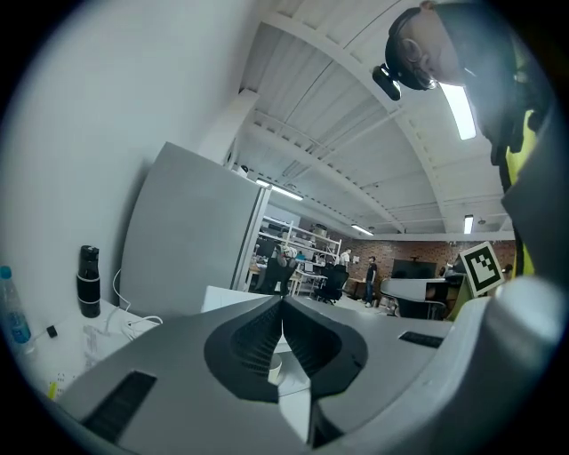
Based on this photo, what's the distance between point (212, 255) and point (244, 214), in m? 0.239 metres
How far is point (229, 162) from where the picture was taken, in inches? 63.8 inches
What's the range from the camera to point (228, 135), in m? 1.162 metres
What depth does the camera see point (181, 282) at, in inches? 18.3 inches
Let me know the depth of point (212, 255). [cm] 54.1 centimetres
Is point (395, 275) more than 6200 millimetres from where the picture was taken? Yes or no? no
